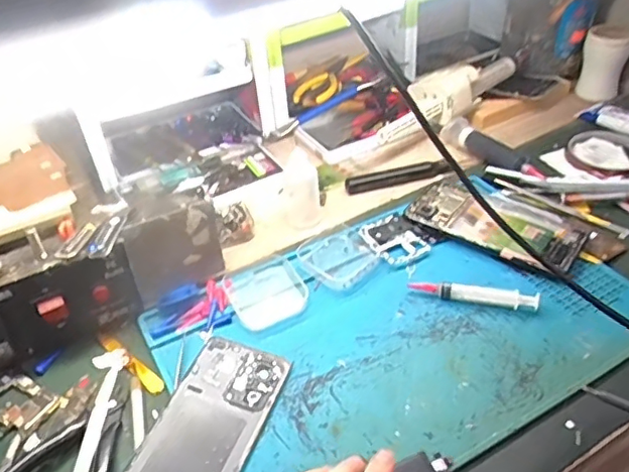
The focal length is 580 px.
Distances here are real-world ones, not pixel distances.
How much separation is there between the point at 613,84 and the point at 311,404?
57.7 cm

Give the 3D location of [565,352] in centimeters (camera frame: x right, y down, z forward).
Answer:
(19.2, 8.9, 44.6)

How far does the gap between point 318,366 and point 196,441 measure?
10.5 cm

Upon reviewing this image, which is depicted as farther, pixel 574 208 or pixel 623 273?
pixel 574 208

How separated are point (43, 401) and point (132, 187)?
280 mm

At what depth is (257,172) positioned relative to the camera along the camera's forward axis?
67.7 centimetres

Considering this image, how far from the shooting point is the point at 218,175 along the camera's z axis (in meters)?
0.665

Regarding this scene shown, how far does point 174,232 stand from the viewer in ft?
1.715

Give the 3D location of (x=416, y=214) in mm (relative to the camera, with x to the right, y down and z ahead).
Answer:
(101, -21, 574)

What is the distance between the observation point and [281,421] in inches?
16.51

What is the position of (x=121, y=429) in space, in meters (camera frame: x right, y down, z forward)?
(-0.140, 0.140, 0.422)

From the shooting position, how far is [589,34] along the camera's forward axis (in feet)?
2.364

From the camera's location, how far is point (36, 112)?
70.1 centimetres

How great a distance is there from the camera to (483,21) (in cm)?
96.0

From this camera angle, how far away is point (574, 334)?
0.456m

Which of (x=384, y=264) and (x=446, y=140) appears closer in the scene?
(x=384, y=264)

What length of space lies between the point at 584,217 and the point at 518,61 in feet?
0.942

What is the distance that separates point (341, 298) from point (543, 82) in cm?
45.2

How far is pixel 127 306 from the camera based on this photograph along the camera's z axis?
49.2cm

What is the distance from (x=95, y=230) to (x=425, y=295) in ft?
0.909

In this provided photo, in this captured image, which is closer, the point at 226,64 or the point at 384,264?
the point at 384,264

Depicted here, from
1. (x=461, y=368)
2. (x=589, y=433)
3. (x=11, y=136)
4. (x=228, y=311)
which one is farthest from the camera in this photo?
(x=11, y=136)

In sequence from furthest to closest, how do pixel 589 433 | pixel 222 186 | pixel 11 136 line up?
pixel 222 186, pixel 11 136, pixel 589 433
